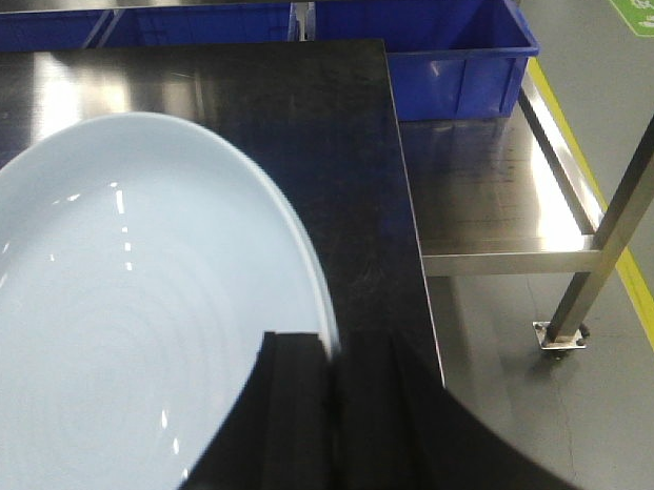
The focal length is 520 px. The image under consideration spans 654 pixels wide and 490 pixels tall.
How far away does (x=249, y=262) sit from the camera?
0.518 feet

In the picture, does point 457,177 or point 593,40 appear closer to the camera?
point 457,177

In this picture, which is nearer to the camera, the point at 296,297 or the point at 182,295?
the point at 296,297

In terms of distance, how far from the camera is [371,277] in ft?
1.20

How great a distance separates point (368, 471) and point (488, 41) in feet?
4.35

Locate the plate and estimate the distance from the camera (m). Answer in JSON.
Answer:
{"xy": [132, 329], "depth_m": 0.169}

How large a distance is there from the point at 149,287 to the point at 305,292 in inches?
2.35

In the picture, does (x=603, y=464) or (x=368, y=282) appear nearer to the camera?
(x=368, y=282)

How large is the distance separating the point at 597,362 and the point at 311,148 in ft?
3.64

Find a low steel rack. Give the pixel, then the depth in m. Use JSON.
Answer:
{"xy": [499, 203], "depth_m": 0.999}

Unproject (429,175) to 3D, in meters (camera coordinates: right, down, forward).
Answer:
(0.209, -0.144, 1.064)

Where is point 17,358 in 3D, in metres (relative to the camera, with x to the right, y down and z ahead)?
(-0.101, 0.037, 0.173)

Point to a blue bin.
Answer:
(457, 56)

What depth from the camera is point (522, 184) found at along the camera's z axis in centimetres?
103.5

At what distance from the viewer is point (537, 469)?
0.238 feet

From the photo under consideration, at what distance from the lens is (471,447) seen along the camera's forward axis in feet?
0.25

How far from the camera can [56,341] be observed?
0.17 meters

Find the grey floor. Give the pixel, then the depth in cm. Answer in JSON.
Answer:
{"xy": [499, 341], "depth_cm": 130.7}

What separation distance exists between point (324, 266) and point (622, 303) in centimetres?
123.8

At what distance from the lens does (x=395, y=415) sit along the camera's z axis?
91mm

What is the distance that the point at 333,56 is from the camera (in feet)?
1.78
